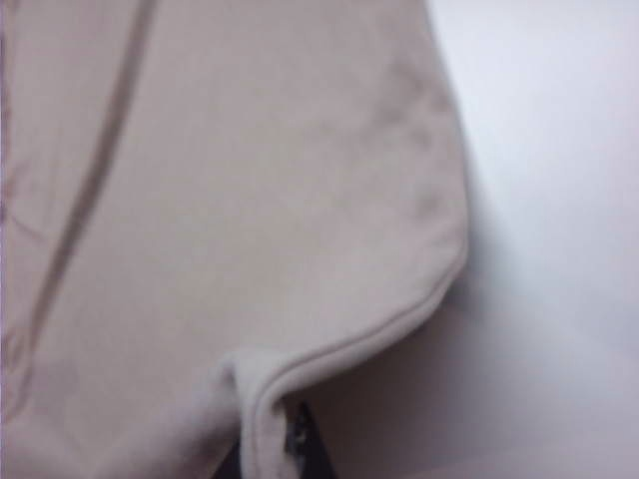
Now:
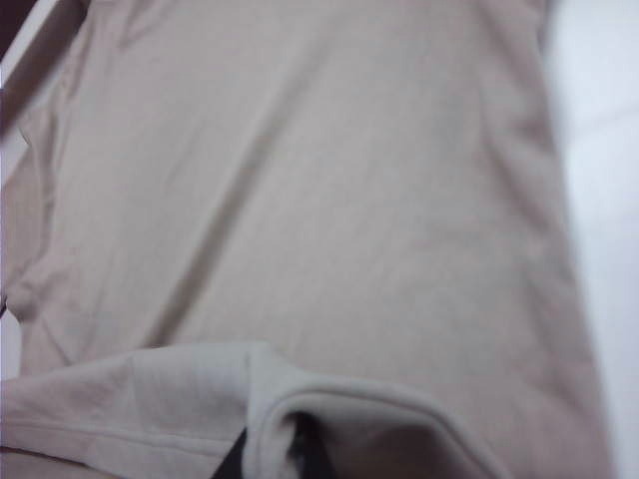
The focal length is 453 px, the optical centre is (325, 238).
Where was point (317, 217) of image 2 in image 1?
out of view
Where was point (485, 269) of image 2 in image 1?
out of view
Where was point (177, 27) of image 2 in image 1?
out of view
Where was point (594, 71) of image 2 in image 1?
out of view
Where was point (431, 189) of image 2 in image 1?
out of view
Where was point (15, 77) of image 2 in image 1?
out of view
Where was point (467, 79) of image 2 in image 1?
out of view
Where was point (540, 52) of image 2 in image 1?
out of view
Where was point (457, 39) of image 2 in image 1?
out of view
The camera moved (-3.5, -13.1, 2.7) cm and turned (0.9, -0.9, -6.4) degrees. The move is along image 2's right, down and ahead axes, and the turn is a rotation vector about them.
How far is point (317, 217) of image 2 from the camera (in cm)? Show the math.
Match in image 1: out of view, so can't triangulate
Estimated depth ≈ 22.9 cm
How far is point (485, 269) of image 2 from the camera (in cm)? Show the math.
Match in image 1: out of view, so can't triangulate
Estimated depth ≈ 16.9 cm
